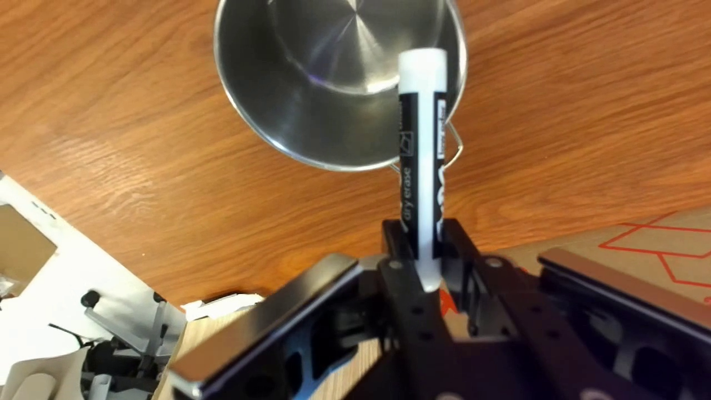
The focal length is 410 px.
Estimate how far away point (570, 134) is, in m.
0.238
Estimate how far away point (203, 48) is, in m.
0.228
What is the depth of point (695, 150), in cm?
23.6
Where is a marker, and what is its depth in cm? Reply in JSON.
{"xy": [424, 150], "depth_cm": 14.8}
